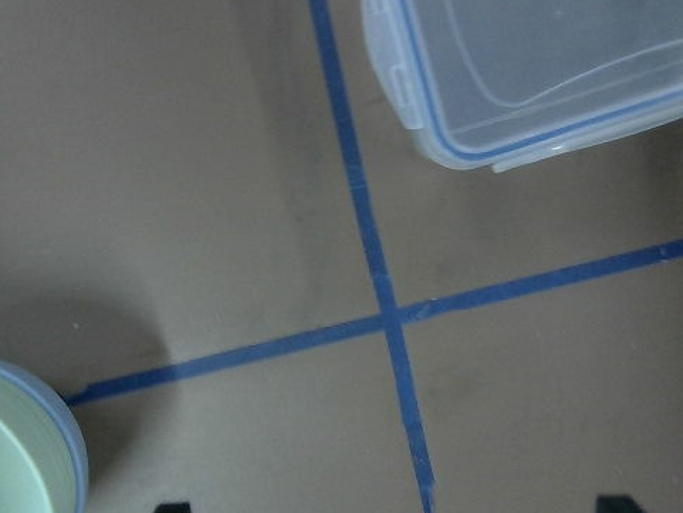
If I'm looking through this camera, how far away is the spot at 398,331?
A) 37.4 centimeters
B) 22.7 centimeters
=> A
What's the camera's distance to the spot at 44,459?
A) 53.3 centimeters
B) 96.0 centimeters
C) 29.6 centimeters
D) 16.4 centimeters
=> C
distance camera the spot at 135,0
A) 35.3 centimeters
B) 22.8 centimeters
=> A
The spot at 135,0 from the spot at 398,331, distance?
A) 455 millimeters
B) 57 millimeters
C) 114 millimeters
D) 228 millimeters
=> D
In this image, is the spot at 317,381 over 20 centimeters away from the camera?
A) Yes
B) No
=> A
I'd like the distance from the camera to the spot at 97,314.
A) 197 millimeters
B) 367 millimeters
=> B
